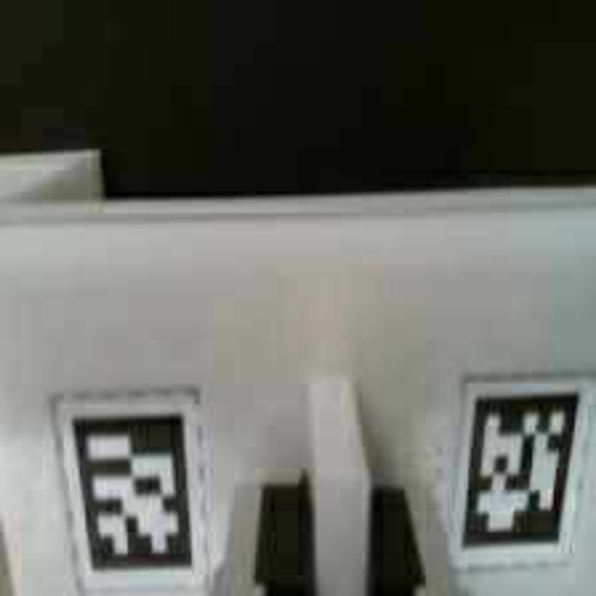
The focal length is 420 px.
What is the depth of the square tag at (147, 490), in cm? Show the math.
True span ≈ 3.5 cm
Edge pixels: (69, 495), (202, 487)
Span in the image = sqrt((202 - 69)^2 + (495 - 487)^2) = 133 px
Distance from the camera = focal length * true span / span in the image = 420 * 3.5 / 133 = 11.1 cm
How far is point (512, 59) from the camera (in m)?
0.129
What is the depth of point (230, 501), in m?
0.112
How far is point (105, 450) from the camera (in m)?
0.108
